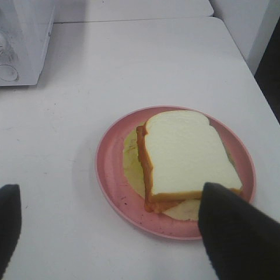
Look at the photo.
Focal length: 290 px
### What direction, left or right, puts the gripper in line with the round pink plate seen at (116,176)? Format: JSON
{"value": "right"}

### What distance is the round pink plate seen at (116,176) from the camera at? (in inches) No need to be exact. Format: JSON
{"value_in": 16}

